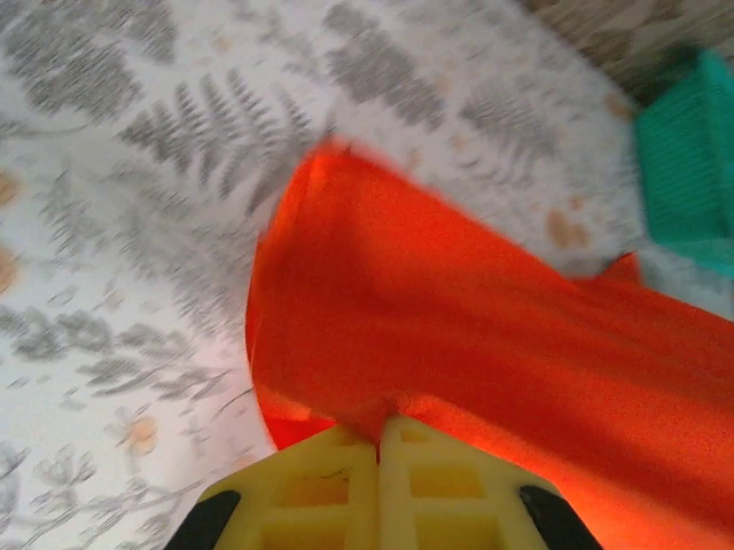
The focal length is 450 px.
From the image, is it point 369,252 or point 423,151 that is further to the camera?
point 423,151

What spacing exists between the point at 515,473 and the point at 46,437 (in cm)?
21.9

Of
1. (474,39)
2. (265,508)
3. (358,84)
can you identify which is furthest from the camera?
(474,39)

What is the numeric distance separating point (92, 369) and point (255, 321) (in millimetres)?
84

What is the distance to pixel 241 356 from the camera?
0.26 m

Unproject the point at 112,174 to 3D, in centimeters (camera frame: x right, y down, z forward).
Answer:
(-13.8, -5.4, 23.7)

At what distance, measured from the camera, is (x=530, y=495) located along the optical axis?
0.200ft

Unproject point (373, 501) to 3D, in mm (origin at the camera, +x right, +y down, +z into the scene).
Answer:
(0, 31, 62)

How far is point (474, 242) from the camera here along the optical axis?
34.7cm

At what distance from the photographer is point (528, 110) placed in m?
0.48

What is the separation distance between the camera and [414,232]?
1.060ft

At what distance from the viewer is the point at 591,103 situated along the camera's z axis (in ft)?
1.88

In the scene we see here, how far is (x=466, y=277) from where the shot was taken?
323 mm

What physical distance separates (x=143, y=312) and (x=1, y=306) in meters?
0.06

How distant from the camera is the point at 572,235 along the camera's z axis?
48.3cm

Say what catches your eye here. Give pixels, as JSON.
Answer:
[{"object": "cloth", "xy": [482, 332]}]

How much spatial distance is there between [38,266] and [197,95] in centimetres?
13.4

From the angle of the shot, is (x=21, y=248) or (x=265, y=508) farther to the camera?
(x=21, y=248)
